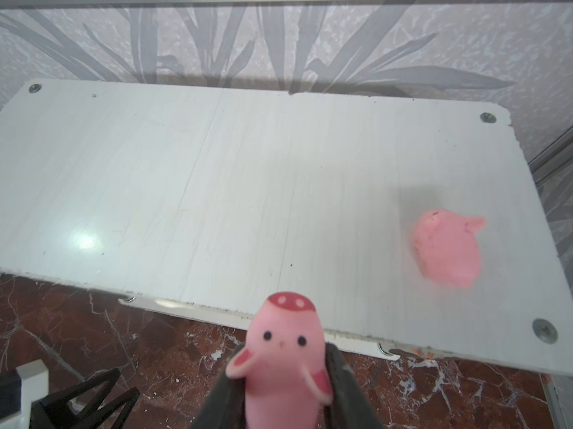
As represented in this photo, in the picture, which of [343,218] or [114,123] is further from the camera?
[114,123]

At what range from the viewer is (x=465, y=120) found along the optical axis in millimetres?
214

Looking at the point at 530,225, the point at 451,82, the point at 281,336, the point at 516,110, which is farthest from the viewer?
the point at 516,110

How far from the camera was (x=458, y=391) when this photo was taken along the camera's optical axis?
1.350ft

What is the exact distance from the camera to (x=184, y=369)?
445mm

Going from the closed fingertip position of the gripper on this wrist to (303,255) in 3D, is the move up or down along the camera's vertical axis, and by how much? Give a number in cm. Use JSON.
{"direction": "up", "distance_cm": 2.4}

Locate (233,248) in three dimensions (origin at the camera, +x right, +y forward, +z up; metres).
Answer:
(-0.038, 0.173, -0.023)

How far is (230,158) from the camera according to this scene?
0.210m

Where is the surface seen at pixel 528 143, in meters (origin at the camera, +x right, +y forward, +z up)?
(0.460, 0.471, 0.127)

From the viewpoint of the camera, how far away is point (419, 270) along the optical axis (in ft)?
0.523

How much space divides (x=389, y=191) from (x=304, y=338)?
14.1 cm

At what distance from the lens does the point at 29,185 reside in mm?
208

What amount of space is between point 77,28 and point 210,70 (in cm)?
21.4

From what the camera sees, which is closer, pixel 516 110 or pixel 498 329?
pixel 498 329

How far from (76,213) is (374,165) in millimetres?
244

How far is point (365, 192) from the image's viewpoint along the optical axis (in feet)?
0.615

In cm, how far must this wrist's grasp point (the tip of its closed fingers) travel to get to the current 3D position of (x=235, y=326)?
35.6

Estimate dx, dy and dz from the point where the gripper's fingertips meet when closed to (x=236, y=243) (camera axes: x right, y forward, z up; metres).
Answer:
(-0.033, 0.080, 0.031)

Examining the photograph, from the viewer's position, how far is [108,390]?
34.0 centimetres

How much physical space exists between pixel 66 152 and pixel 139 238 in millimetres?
127

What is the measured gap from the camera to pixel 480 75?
380 mm

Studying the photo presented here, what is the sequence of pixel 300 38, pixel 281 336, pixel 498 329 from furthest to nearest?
pixel 300 38 → pixel 498 329 → pixel 281 336

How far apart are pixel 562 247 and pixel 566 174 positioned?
0.415 ft

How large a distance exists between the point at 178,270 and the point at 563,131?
651 millimetres

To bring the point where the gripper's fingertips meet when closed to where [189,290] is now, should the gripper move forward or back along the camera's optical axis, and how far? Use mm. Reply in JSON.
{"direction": "forward", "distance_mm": 67}

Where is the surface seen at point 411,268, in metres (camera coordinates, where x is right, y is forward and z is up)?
(0.082, 0.160, -0.033)

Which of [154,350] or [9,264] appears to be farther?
[154,350]
